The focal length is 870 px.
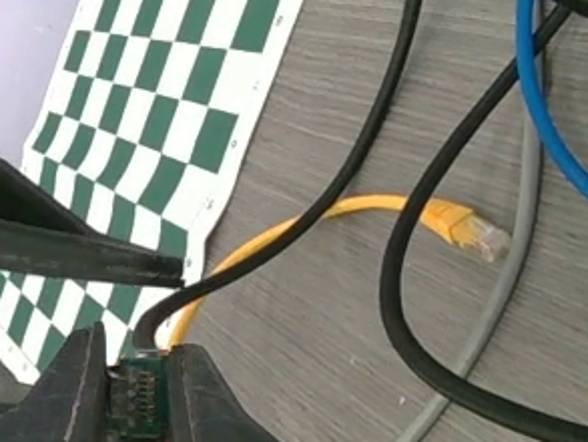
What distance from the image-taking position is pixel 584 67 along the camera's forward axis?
34.2cm

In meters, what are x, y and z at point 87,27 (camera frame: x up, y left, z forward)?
(0.163, 0.175, 0.719)

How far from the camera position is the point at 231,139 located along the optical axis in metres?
0.507

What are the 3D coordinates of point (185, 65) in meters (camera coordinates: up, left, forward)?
(0.102, 0.073, 0.573)

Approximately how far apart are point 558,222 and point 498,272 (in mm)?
30

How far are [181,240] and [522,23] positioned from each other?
0.251 m

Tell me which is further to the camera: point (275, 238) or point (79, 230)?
point (275, 238)

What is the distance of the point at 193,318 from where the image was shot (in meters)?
0.493

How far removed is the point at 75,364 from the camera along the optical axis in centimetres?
12.0

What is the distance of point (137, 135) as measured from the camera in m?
0.601

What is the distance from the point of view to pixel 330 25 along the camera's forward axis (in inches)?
18.37

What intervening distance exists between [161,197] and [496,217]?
0.256 metres

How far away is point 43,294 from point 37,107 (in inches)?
9.40

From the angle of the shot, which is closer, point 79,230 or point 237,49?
point 79,230

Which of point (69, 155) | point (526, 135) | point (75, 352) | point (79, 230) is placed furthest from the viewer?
point (69, 155)

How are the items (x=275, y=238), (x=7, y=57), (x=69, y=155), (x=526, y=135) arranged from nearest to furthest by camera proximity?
1. (x=526, y=135)
2. (x=275, y=238)
3. (x=69, y=155)
4. (x=7, y=57)

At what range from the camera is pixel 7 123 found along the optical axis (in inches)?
31.91

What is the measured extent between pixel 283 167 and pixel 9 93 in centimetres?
43.8

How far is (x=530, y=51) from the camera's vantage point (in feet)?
1.097

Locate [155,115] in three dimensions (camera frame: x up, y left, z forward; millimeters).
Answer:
(72, 96, 588)

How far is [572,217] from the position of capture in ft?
1.076

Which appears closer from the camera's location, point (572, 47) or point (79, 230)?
point (79, 230)

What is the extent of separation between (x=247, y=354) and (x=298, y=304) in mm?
42
